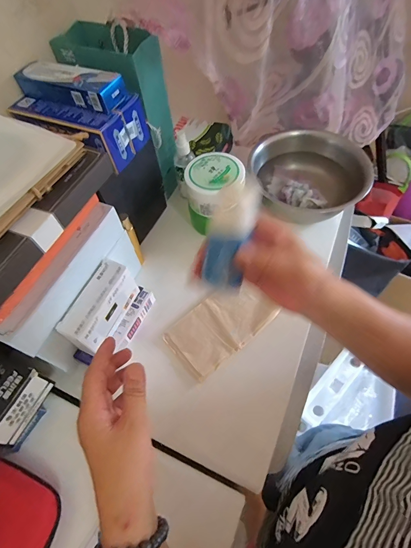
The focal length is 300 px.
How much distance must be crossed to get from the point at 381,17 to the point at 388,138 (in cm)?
85.0

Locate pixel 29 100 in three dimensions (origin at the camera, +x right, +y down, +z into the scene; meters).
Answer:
(-0.230, -0.226, 0.396)

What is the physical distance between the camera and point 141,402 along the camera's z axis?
0.908ft

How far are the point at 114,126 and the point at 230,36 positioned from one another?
17.3 cm

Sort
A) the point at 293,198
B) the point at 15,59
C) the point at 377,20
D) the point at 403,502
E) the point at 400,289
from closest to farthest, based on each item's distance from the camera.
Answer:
the point at 403,502 < the point at 15,59 < the point at 293,198 < the point at 377,20 < the point at 400,289

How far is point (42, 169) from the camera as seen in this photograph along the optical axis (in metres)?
0.310

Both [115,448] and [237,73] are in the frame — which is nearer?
[115,448]

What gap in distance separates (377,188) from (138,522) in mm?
1279

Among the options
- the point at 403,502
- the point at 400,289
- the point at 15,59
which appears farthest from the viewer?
the point at 400,289

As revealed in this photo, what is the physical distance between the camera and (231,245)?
0.851 feet

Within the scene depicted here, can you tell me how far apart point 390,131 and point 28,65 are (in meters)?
1.483

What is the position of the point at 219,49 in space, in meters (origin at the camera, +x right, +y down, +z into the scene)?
(0.017, -0.276, 0.373)

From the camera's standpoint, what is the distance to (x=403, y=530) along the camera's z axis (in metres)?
0.203

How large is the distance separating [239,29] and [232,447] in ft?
1.714

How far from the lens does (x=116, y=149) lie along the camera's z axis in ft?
1.231

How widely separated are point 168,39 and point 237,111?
0.157 m

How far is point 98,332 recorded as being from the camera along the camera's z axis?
39.7 centimetres

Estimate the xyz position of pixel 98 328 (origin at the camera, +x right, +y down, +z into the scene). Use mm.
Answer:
(-140, 71, 399)

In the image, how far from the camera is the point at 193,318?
464 mm

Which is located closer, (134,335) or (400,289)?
(134,335)

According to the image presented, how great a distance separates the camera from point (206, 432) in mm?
420

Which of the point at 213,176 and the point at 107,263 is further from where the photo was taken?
the point at 213,176

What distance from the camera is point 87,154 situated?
344 millimetres
